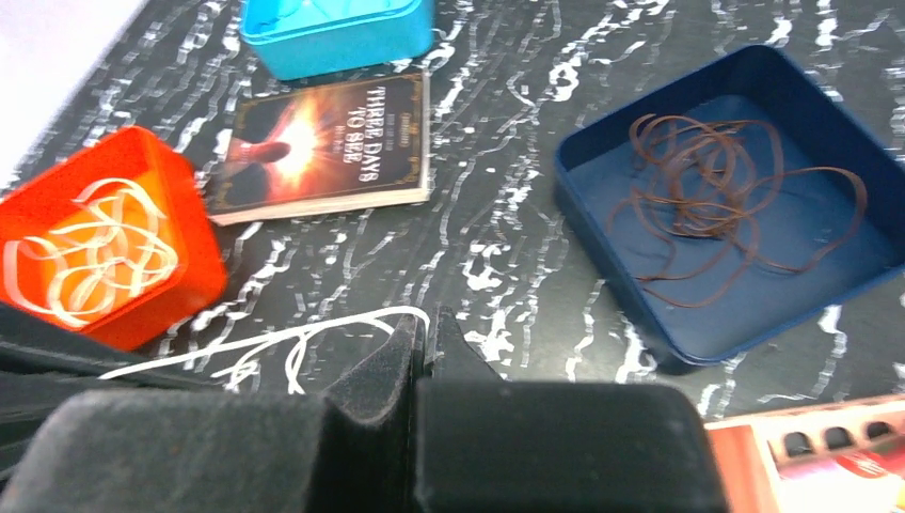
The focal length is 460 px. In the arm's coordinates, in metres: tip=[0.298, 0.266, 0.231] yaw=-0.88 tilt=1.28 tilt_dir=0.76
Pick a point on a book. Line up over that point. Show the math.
Book: pixel (328, 141)
Going straight down, the gripper lands at: (507, 393)
Offset right in the image ≈ -0.156 m
Offset up in the image ≈ 0.238 m
Image right, in the arm's axes = (cos(yaw), sin(yaw)) = (cos(-0.88), sin(-0.88)) = (0.637, -0.771)
Image up, in the arm's axes = (-sin(yaw), cos(yaw)) = (0.771, 0.637)
Move = offset right × image right + offset up × image up = -0.156 × (0.637, -0.771) + 0.238 × (0.771, 0.637) = (0.084, 0.272) m
New position = tip + move = (0.298, 0.266) + (0.084, 0.272) = (0.382, 0.538) m
Distance to move = √(0.084² + 0.272²) = 0.285 m
Lined up to begin with (within 0.02 m)? 0.285 ≥ 0.02, so no
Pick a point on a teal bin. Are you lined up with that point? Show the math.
Teal bin: pixel (312, 37)
Going straight down, the gripper lands at: (507, 393)
Offset right in the image ≈ -0.163 m
Offset up in the image ≈ 0.332 m
Image right, in the arm's axes = (cos(yaw), sin(yaw)) = (cos(-0.88), sin(-0.88)) = (0.637, -0.771)
Image up, in the arm's axes = (-sin(yaw), cos(yaw)) = (0.771, 0.637)
Move = offset right × image right + offset up × image up = -0.163 × (0.637, -0.771) + 0.332 × (0.771, 0.637) = (0.152, 0.337) m
New position = tip + move = (0.298, 0.266) + (0.152, 0.337) = (0.450, 0.603) m
Distance to move = √(0.152² + 0.337²) = 0.370 m
Lined up (within 0.02 m)? 0.370 ≥ 0.02, so no
